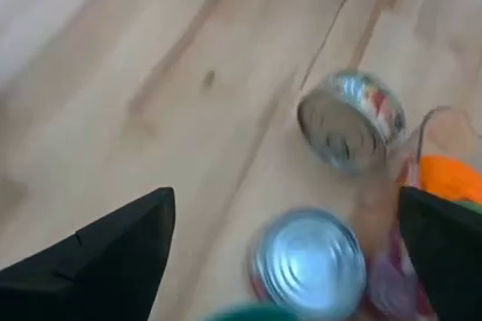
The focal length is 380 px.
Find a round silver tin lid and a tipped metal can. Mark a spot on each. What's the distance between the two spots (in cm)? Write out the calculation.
Round silver tin lid: at (308, 263), depth ≈ 27.7 cm
Tipped metal can: at (346, 132), depth ≈ 30.0 cm
Offset in the image plane ≈ 10.3 cm
Depth offset = 30.0 − 27.7 = 2.3 cm
Distance = √(offset in the image plane² + depth offset²) = √(10.3² + 2.3²) = 10.6 cm
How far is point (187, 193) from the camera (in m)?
0.298
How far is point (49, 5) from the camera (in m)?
0.348
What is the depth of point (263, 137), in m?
0.332
